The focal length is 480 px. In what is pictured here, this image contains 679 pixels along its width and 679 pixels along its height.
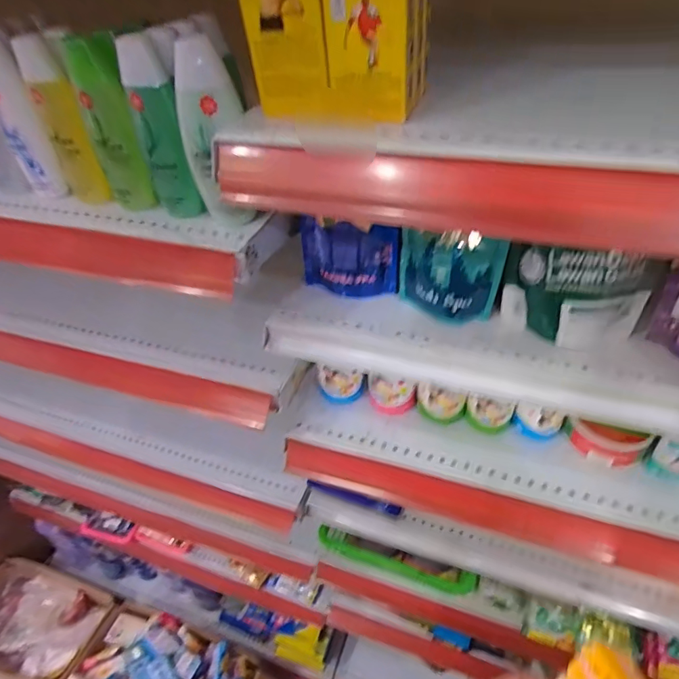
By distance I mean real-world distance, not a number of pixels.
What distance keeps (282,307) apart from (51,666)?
130.2cm

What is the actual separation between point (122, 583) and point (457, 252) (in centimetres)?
141.4

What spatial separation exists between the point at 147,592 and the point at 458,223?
1409 millimetres

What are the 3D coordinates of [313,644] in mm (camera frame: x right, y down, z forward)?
(-62, 721, 1137)

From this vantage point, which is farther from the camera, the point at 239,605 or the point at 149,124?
the point at 239,605

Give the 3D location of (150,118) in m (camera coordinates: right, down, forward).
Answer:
(-0.146, -0.171, 0.372)

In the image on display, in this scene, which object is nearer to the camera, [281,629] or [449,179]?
[449,179]

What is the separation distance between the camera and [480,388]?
408 mm

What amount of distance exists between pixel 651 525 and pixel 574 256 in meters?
0.267

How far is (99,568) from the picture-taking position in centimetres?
135.3

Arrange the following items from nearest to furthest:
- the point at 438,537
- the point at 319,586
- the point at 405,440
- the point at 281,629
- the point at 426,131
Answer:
1. the point at 426,131
2. the point at 405,440
3. the point at 438,537
4. the point at 319,586
5. the point at 281,629

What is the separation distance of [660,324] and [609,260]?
76mm

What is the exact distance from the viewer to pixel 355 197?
397 millimetres

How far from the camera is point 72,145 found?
40.9cm

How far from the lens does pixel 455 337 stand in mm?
408

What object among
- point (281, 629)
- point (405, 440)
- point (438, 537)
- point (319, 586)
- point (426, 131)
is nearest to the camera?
point (426, 131)

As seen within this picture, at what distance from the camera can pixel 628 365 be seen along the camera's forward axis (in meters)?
0.373

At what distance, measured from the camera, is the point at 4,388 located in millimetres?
1067

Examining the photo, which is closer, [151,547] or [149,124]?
[149,124]

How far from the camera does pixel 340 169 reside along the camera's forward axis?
1.230 feet

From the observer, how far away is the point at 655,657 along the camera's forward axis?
2.114 ft

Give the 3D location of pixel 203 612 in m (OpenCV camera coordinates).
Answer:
(-0.380, 0.764, 1.342)

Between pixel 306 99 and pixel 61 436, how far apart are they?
117.8 centimetres
